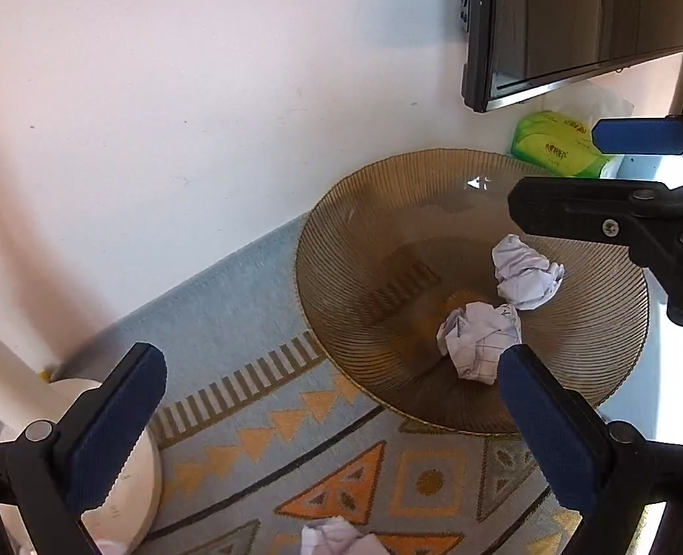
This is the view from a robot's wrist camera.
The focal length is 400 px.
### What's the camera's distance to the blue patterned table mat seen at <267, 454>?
221 millimetres.

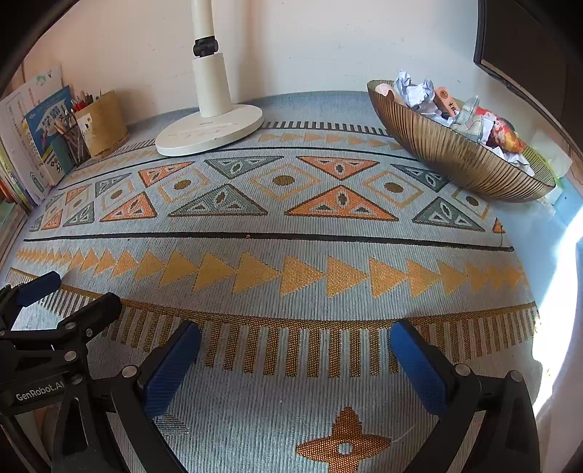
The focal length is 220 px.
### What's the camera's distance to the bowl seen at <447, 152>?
152 millimetres.

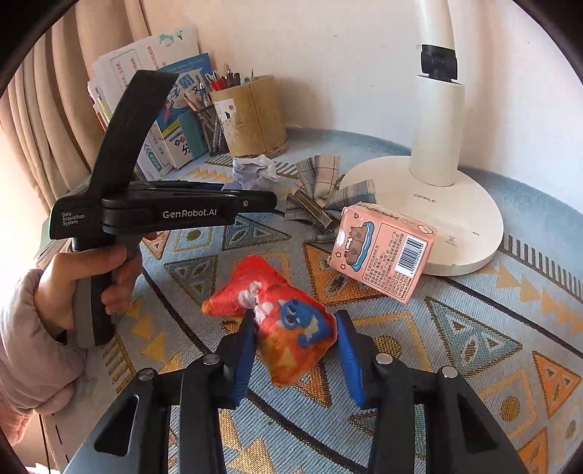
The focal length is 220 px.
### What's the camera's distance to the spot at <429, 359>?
100 millimetres.

